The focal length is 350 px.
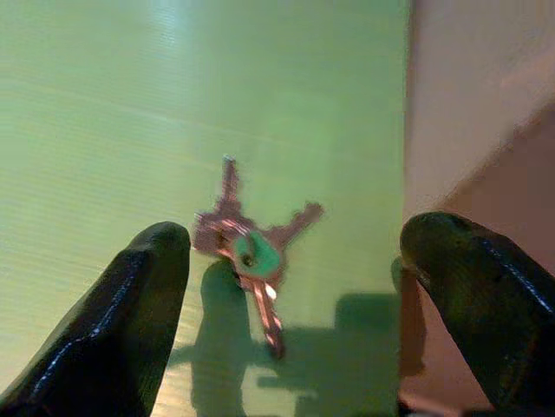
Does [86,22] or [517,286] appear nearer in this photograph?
[517,286]

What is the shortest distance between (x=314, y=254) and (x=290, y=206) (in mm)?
24

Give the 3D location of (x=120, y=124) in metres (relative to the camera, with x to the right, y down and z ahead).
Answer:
(-0.073, -0.038, 0.162)

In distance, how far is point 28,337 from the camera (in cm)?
11.8

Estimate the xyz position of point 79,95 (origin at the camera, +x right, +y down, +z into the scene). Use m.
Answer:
(-0.095, -0.052, 0.166)

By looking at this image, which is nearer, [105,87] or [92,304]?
[92,304]

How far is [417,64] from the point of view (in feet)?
0.67

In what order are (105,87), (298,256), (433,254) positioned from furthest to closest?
(105,87)
(298,256)
(433,254)

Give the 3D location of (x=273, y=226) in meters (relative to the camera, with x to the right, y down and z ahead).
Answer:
(-0.002, 0.008, 0.145)

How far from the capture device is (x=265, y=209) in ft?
0.49

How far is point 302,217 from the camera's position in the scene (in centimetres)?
14.9

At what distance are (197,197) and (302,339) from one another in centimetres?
7.0

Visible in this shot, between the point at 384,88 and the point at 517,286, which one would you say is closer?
the point at 517,286

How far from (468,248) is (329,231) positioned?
72mm

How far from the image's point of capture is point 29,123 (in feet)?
0.51

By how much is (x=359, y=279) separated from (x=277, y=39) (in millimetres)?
145

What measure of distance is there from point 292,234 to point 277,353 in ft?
0.15

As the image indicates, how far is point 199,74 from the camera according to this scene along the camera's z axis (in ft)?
0.60

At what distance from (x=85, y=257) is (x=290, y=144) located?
0.326 ft

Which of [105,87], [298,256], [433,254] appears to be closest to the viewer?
[433,254]

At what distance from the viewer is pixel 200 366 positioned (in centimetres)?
11.8

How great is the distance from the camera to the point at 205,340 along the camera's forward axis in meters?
0.12

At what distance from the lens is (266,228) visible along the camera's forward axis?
144mm
